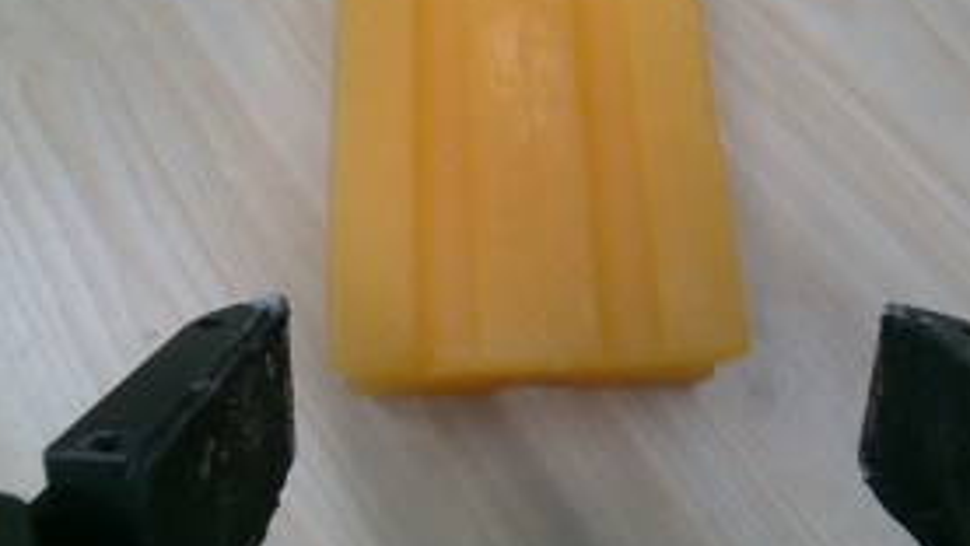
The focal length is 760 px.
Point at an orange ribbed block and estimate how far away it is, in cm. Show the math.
Pixel: (534, 239)
Opposite edges: (334, 127), (716, 127)
Apparent size = 716 - 334 = 382 px
Actual size: about 6.9 cm
Distance from the camera = focal length * actual size / apparent size = 760 * 6.9 / 382 = 13.7 cm
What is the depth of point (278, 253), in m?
0.162
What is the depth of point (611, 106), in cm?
14.0
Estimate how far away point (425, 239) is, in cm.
13.2
